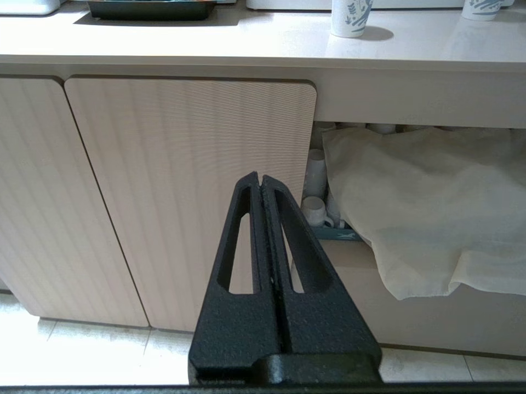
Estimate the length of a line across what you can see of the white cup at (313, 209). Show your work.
Real span: about 8.0 cm
Endpoints: (307, 197), (322, 226)
Span in the image = sqrt((322 - 307)^2 + (226 - 197)^2) = 33 px
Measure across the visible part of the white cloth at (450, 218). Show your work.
Real span: about 37.3 cm
Endpoints: (450, 292), (452, 132)
Span in the image = sqrt((452 - 450)^2 + (292 - 132)^2) = 160 px
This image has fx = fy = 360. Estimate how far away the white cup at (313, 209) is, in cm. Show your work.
Depth = focal length * real span / span in the image = 360 * 8.0 / 33 = 87.3 cm
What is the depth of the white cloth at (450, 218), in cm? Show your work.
Depth = focal length * real span / span in the image = 360 * 37.3 / 160 = 83.9 cm
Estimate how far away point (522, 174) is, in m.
0.76
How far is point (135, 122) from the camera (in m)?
0.61
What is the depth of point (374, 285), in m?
0.87
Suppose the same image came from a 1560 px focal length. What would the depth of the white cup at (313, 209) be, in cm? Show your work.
Depth = focal length * real span / span in the image = 1560 * 8.0 / 33 = 378.2 cm
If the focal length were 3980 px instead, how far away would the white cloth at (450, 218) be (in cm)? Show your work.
Depth = focal length * real span / span in the image = 3980 * 37.3 / 160 = 927.8 cm
